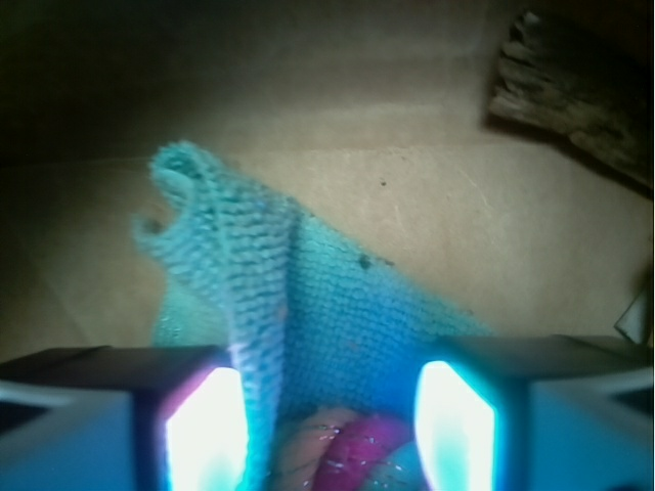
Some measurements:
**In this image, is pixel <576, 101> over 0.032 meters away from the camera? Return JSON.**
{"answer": true}

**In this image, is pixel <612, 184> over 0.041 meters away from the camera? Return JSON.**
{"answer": true}

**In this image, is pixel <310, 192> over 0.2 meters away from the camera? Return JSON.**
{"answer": false}

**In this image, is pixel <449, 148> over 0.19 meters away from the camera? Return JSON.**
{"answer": false}

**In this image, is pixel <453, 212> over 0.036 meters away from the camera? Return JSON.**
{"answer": true}

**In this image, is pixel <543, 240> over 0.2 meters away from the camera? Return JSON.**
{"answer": false}

